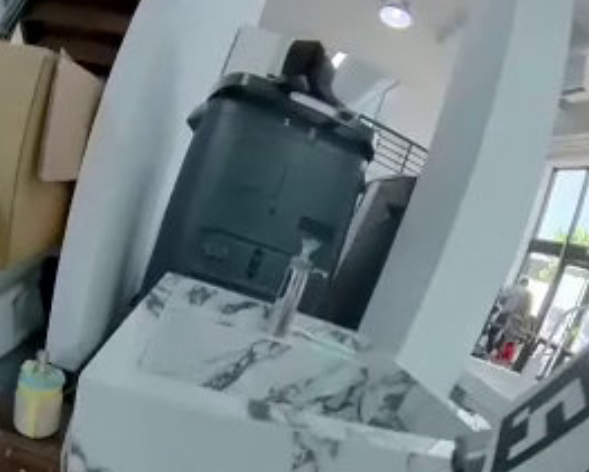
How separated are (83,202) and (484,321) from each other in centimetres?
104.2

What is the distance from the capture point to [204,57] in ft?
4.599

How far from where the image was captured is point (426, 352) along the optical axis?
74.6cm

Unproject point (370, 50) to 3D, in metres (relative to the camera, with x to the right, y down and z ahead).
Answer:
(1.289, -3.177, 5.696)

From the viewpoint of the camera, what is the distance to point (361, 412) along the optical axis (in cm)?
56.4

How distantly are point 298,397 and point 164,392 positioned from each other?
435 mm

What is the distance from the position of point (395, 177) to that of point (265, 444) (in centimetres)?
127.7

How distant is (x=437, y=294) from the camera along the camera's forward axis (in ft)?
2.440

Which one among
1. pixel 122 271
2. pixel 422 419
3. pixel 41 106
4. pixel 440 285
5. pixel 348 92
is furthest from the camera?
pixel 348 92

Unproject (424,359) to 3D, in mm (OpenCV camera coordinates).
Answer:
(316, 279, 746)

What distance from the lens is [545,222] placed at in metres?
5.957

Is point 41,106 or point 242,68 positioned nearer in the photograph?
point 41,106

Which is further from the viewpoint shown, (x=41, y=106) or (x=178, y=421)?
(x=41, y=106)

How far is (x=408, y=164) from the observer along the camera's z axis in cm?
650.2

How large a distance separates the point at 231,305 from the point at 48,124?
0.520 m

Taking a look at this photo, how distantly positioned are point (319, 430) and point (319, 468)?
0.115 ft

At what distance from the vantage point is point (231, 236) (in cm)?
94.4

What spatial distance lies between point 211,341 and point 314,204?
1.882 feet

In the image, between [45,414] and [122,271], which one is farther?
[122,271]

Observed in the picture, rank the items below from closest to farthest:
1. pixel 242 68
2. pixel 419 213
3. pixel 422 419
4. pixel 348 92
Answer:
pixel 422 419 → pixel 419 213 → pixel 242 68 → pixel 348 92

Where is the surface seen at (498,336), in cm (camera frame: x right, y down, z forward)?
(353.2, 154.5, 521.5)

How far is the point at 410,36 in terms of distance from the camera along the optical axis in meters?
5.723

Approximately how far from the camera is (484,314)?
0.774 meters
